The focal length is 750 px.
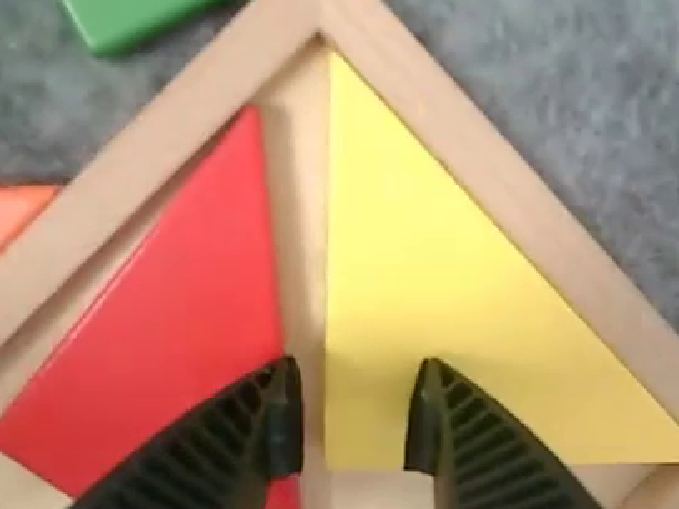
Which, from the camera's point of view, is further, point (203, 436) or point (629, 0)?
point (629, 0)

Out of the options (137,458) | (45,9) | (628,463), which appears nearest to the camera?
(137,458)

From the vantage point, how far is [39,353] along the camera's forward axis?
129 millimetres

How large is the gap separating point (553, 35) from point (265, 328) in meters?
0.07

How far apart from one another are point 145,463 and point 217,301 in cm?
3.5

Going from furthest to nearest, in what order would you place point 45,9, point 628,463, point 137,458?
point 628,463 > point 45,9 > point 137,458

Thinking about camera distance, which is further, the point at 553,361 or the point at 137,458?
the point at 553,361

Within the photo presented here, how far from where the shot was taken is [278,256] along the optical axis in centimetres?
13.0

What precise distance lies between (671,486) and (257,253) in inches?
3.54

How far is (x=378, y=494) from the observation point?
142 mm

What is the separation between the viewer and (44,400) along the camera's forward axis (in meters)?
0.13

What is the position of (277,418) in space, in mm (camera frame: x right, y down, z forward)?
(-9, 24, 111)

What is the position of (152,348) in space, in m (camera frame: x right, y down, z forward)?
(-0.031, 0.016, 0.127)

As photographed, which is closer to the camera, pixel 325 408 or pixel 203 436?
pixel 203 436

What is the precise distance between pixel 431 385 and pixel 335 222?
0.03 metres

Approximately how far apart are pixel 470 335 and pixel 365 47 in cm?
5.2

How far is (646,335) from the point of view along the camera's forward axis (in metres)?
0.13

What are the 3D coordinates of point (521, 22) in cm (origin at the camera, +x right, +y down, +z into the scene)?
(3.1, -3.9, 12.8)

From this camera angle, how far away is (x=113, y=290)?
123 millimetres

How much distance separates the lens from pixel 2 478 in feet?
0.44

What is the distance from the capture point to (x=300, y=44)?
0.383ft

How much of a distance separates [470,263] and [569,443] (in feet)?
0.13

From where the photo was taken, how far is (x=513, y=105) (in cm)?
13.0
